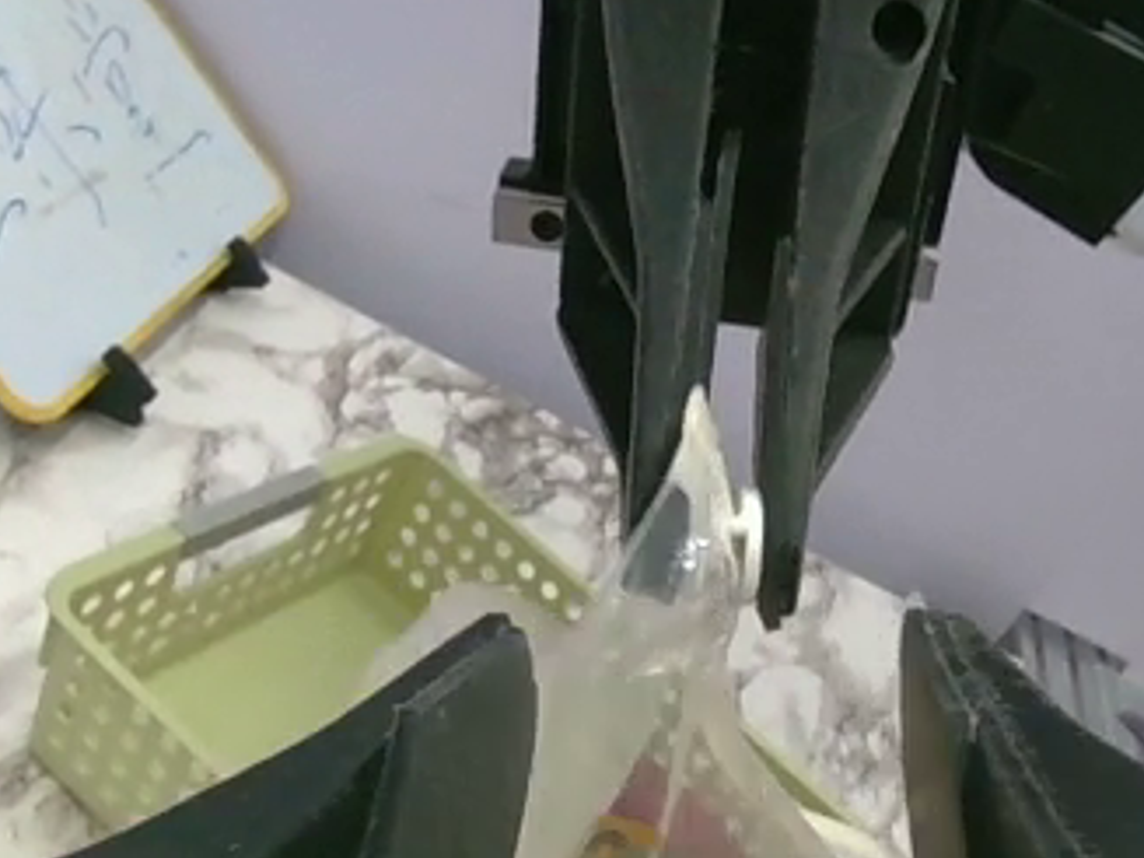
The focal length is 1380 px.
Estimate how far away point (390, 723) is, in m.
0.107
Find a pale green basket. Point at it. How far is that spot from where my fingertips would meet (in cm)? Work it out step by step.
Where the fingertips would meet: pixel (712, 641), depth ≈ 14.9 cm
Pale green basket: pixel (211, 642), depth ≈ 59.8 cm
Forward = object depth − fingertip depth = 59.8 − 14.9 = 44.9 cm
Right of the fingertips ≈ -24.1 cm
Down from the fingertips ≈ 5.7 cm
Straight-line distance = √(forward² + right² + down²) = √(44.9² + (-24.1)² + 5.7²) = 51.3 cm
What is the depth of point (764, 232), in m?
0.227
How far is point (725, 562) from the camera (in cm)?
17.3
